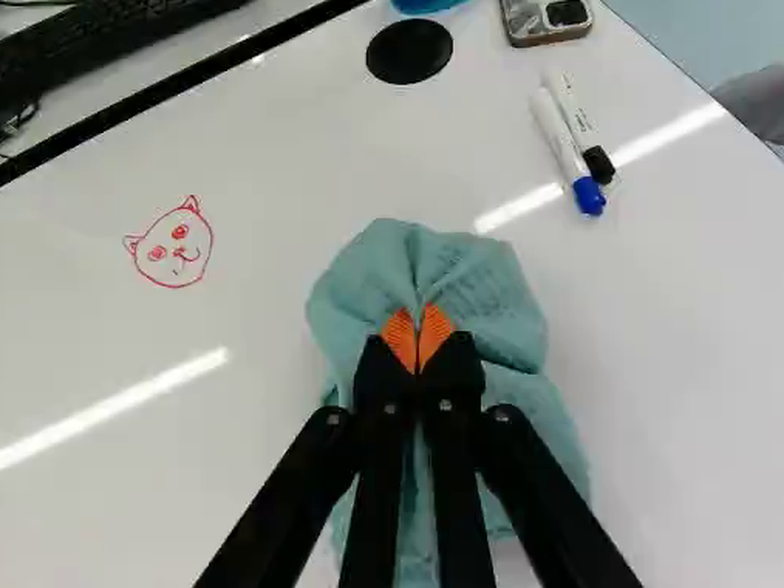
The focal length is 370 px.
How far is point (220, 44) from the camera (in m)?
0.42
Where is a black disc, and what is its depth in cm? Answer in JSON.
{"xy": [409, 51], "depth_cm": 37.5}
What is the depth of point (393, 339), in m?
0.15
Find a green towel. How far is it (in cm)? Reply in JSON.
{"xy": [409, 266], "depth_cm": 18.1}
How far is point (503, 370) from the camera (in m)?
0.16
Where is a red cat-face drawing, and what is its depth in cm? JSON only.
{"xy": [172, 252], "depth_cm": 33.0}
